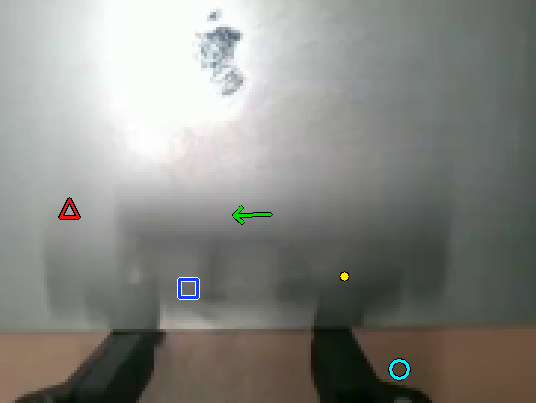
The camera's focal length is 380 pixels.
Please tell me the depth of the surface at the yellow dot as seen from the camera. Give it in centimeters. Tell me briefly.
Looks like 15 centimeters.
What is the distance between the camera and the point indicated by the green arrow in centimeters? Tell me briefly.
Somewhere near 15 centimeters.
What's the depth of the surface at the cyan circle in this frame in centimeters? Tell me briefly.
Estimated at 16 centimeters.
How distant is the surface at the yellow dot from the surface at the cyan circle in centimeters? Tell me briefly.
About 5 centimeters.
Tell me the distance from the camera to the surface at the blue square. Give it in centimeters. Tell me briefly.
Roughly 15 centimeters.
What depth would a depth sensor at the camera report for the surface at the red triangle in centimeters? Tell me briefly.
I'd estimate 14 centimeters.
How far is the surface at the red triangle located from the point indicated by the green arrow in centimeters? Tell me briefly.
Approximately 6 centimeters.
